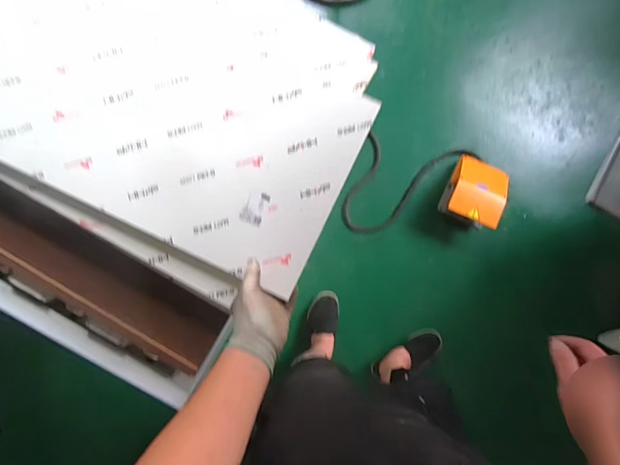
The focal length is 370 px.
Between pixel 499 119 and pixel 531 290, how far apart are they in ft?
2.134

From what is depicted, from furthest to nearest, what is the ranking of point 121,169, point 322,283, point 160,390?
point 322,283, point 160,390, point 121,169

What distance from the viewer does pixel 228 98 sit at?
0.604m

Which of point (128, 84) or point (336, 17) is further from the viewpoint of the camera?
point (336, 17)

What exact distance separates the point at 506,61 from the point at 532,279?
2.666ft

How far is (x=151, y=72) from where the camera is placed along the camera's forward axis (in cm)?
60.6

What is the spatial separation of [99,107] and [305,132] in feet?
1.105

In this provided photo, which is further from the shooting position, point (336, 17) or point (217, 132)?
point (336, 17)

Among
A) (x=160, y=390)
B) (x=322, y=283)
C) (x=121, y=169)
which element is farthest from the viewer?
(x=322, y=283)

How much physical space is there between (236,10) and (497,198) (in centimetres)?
104.5

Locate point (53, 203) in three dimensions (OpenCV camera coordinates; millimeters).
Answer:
(-422, -47, 606)

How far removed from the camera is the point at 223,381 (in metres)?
0.427

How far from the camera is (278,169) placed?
0.598 m

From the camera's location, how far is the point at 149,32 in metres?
0.616

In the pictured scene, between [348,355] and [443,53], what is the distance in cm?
121.4

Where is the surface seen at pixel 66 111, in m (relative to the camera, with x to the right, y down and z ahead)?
(-0.396, -0.197, 0.601)

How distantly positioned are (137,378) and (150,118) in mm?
458

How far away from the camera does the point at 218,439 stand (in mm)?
379

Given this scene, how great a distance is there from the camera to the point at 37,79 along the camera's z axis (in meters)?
0.609

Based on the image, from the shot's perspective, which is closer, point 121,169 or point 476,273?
point 121,169

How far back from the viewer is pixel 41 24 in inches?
24.19

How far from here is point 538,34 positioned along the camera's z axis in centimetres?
145.3

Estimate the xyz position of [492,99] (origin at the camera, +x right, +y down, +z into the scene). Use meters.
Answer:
(0.696, -0.507, 1.445)
